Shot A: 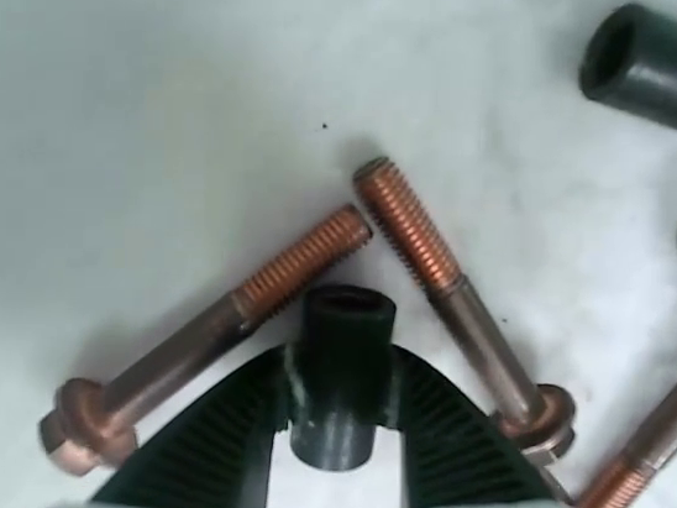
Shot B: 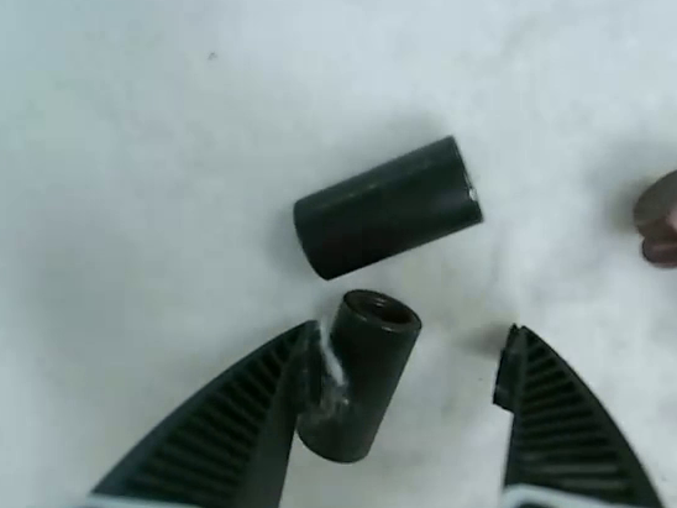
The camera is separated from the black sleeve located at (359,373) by 12.6cm.
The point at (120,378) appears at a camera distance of 16.0cm.
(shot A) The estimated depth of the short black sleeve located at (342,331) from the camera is 11.4cm.
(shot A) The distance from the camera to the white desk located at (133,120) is 12.6cm.
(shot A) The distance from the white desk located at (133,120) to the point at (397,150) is 6.1cm.
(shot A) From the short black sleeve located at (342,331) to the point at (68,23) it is 8.7cm.
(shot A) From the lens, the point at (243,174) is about 13.3cm away.
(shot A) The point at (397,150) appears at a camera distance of 13.6cm.
